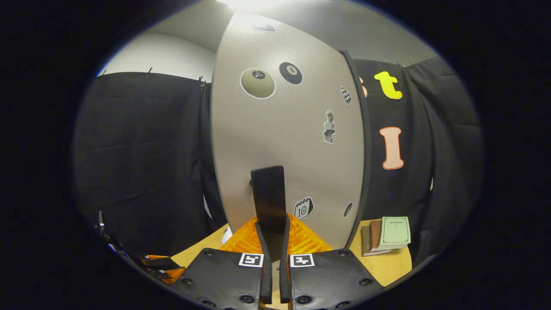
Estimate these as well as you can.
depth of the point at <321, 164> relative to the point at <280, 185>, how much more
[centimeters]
5.7
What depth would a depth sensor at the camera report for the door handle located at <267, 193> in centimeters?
12.7
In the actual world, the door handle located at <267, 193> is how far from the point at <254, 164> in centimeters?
3.5
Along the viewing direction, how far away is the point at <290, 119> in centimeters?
15.8
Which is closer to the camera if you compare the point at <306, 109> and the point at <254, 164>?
point at <254, 164>
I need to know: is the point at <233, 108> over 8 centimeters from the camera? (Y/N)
Y
